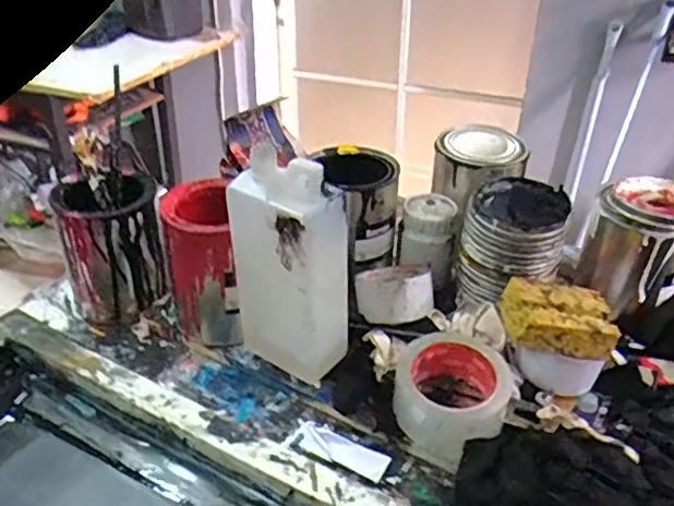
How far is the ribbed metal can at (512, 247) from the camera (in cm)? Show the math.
Edges: (496, 178), (496, 303)
Real span ≈ 13.4 cm
Apparent span = 303 − 178 = 125 px
Focal length ≈ 640 px
Distance = focal length × real span / apparent span = 640 × 13.4 / 125 = 68.6 cm
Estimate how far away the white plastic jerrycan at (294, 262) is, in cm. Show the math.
Edges: (270, 143), (297, 379)
Real span ≈ 22.2 cm
Apparent span = √((297 − 270)² + (379 − 143)²) = 238 px
Distance = focal length × real span / apparent span = 640 × 22.2 / 238 = 59.7 cm
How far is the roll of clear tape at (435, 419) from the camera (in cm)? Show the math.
Edges: (454, 332), (454, 471)
Real span ≈ 12.7 cm
Apparent span = 471 − 332 = 139 px
Distance = focal length × real span / apparent span = 640 × 12.7 / 139 = 58.5 cm
